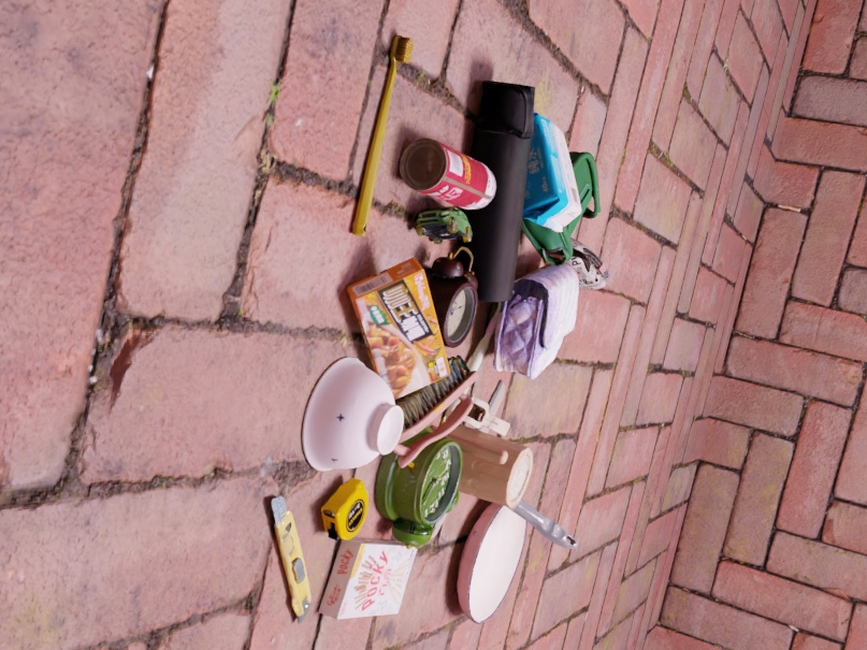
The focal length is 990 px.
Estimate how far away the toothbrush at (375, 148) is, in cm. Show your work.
Edges: (403, 36), (359, 236)
Actual size across the view ~ 19.2 cm
Size in pixels = sqrt((403 - 359)**2 + (236 - 36)**2) = 205 px
Depth = focal length * actual size / size in pixels = 990 * 19.2 / 205 = 92.7 cm
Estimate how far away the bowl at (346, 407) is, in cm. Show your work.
Edges: (351, 357), (351, 469)
Actual size across the view ~ 11.1 cm
Size in pixels = 469 - 357 = 112 px
Depth = focal length * actual size / size in pixels = 990 * 11.1 / 112 = 98.1 cm
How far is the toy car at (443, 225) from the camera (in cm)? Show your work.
Edges: (414, 225), (471, 225)
Actual size across the view ~ 6.1 cm
Size in pixels = 471 - 414 = 57 px
Depth = focal length * actual size / size in pixels = 990 * 6.1 / 57 = 105.9 cm
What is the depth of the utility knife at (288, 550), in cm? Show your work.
Edges: (276, 496), (304, 616)
Actual size across the view ~ 12.1 cm
Size in pixels = sqrt((304 - 276)**2 + (616 - 496)**2) = 123 px
Depth = focal length * actual size / size in pixels = 990 * 12.1 / 123 = 97.4 cm
